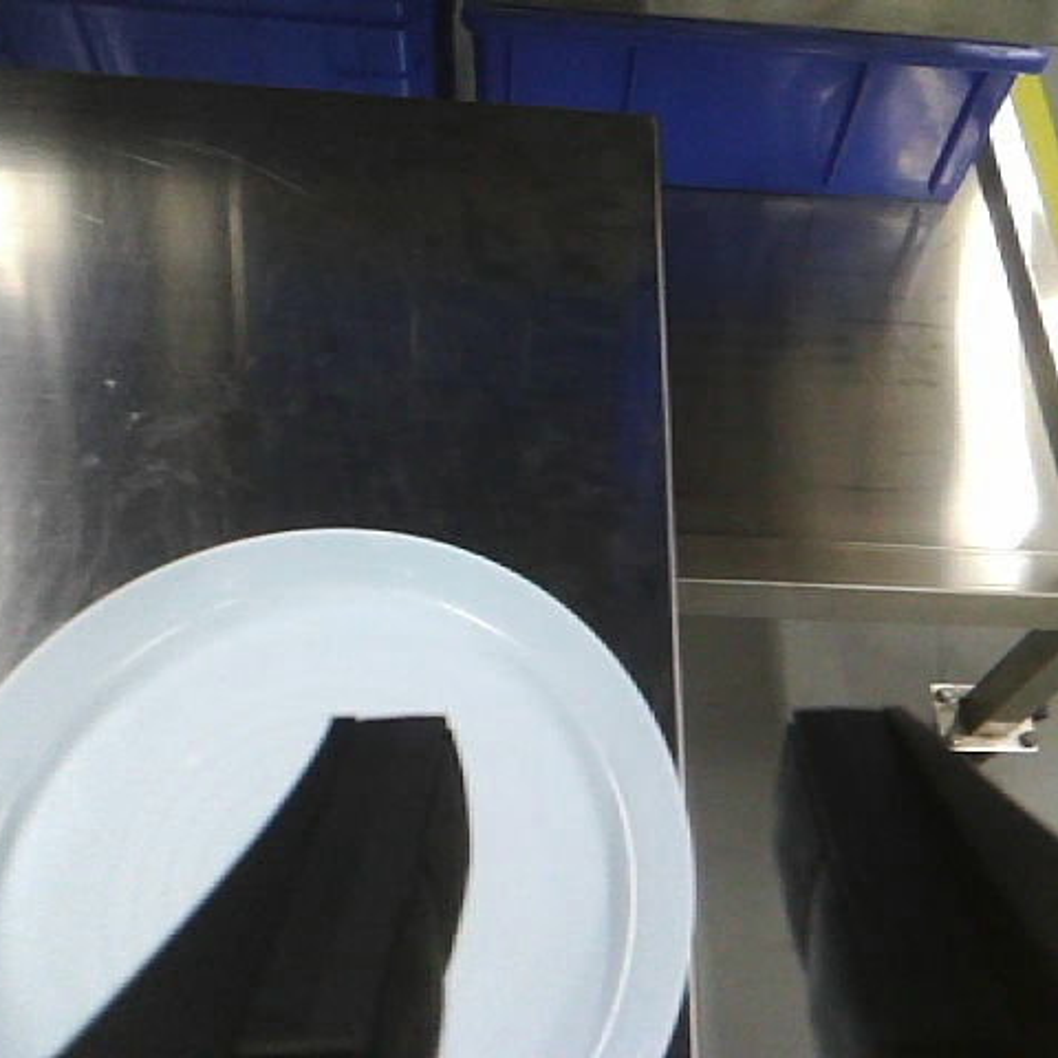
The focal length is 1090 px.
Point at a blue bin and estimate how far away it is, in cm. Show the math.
Pixel: (765, 109)
Edges: (480, 86), (987, 126)
Size in the image = sqrt((987 - 480)^2 + (126 - 86)^2) = 509 px
Actual size ≈ 46.5 cm
Depth = focal length * actual size / size in the image = 1090 * 46.5 / 509 = 99.6 cm
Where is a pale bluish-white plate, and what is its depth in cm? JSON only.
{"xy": [133, 754], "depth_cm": 28.8}
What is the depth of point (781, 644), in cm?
126.2
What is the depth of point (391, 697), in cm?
30.3
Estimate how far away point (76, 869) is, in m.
0.273
